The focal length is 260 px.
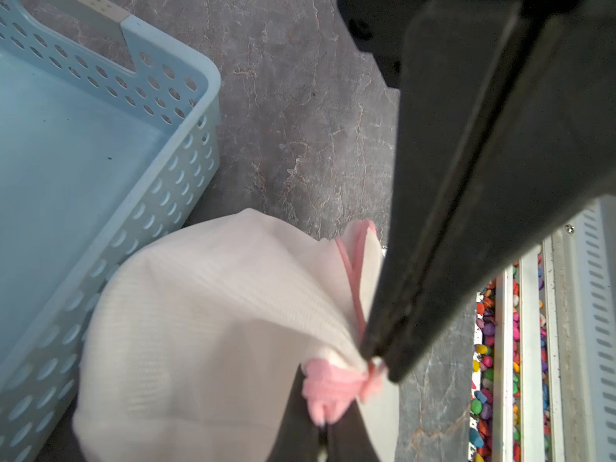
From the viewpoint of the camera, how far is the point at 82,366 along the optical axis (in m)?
0.131

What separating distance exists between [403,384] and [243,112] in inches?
10.14

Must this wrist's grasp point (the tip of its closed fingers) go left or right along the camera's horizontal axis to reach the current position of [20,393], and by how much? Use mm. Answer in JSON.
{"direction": "left", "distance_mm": 118}

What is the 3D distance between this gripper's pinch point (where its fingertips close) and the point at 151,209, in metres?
0.113

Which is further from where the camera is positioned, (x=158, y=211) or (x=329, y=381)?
(x=158, y=211)

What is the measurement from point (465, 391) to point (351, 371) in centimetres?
19.8

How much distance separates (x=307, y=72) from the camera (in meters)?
0.274

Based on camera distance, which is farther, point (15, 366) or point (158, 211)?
point (158, 211)

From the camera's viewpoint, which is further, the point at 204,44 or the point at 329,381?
the point at 204,44

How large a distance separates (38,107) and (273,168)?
0.183m

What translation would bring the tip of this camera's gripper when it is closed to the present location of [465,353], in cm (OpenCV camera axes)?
(13.1, 4.7, 12.2)

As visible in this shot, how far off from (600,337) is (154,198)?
0.398 m

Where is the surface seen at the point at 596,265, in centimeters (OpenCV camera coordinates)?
(31.1, 3.5, 27.2)

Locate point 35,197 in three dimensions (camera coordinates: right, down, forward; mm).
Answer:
(-191, -22, 187)

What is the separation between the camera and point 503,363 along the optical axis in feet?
0.741

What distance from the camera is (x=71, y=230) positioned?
0.185 meters

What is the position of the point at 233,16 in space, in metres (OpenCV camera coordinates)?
(-0.079, -0.214, 0.276)

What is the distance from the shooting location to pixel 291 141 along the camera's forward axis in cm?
24.5

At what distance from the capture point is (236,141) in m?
0.234

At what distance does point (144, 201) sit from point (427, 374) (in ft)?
0.743

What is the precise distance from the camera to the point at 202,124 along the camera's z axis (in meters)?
0.148

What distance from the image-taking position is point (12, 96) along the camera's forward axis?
0.203 metres

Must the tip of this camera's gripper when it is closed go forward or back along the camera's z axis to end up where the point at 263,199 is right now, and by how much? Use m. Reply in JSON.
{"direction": "forward", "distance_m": 0.126}

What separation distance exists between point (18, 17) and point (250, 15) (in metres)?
0.189

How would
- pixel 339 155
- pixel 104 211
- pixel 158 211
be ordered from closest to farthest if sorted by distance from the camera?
pixel 158 211
pixel 104 211
pixel 339 155

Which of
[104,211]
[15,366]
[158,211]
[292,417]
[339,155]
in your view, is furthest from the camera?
[339,155]

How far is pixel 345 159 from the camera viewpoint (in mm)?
251
